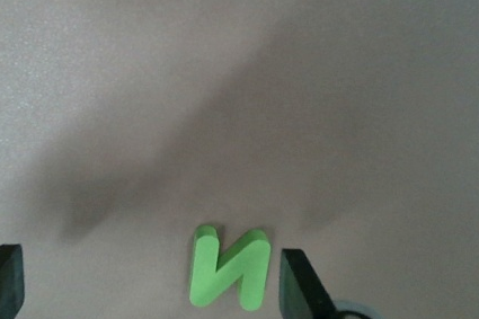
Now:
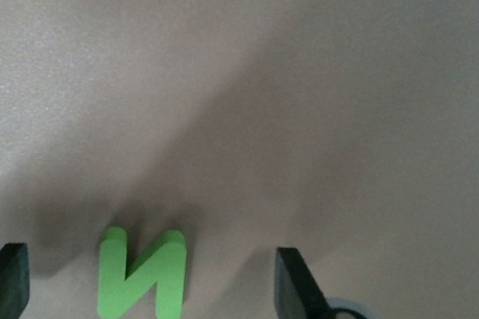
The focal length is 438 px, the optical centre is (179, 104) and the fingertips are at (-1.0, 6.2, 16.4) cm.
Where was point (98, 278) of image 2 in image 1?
[191, 270]
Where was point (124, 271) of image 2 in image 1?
[215, 263]
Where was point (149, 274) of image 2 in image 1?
[237, 267]
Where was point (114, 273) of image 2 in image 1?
[206, 265]
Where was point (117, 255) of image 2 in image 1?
[211, 250]
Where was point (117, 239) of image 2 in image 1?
[211, 236]
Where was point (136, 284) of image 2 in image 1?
[225, 275]
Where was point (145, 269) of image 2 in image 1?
[234, 263]
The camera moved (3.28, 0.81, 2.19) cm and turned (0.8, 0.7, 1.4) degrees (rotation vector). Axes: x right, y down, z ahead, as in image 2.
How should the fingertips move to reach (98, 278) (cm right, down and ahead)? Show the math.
Same point in image 1: (191, 270)
Lens distortion: small
Without the rotation = (191, 270) rotated by (-0.8, -0.7, -1.4) degrees = (190, 277)
Disparity in x = 190 − 98 = 92 px
Pixels from centre = 190 − 179 = 11 px
Depth = (focal length × move right − pixels from centre × move ahead) / disparity = (438 × 3.28 − 11 × 2.19) / 92 = (1436.64 − 24.09) / 92 = 1412.55 / 92 = 15.4 cm
Right of the camera = (x − centre x) × depth / focal length = (98 − 179) × 15.4 / 438 = -2.8 cm
Down from the camera = (y − centre y) × depth / focal length = (278 − 104) × 15.4 / 438 = 6.1 cm
Offset = (right, down, depth) − fingertips = (-2.8, 6.1, 15.4) − (-1.0, 6.2, 16.4) = (-1.8, -0.1, -1.0) cm
Between the fingers? yes
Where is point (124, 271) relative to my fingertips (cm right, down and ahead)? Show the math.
Same point in image 1: (215, 263)
Lens distortion: small
Without the rotation = (215, 263) rotated by (-0.8, -0.7, -1.4) degrees = (214, 269)
Disparity in x = 214 − 124 = 90 px
Pixels from centre = 214 − 179 = 35 px
Depth = (focal length × move right − pixels from centre × move ahead) / disparity = (438 × 3.28 − 35 × 2.19) / 90 = (1436.64 − 76.65) / 90 = 1359.99 / 90 = 15.1 cm
Right of the camera = (x − centre x) × depth / focal length = (124 − 179) × 15.1 / 438 = -1.9 cm
Down from the camera = (y − centre y) × depth / focal length = (271 − 104) × 15.1 / 438 = 5.8 cm
Offset = (right, down, depth) − fingertips = (-1.9, 5.8, 15.1) − (-1.0, 6.2, 16.4) = (-0.9, -0.4, -1.3) cm
Between the fingers? yes
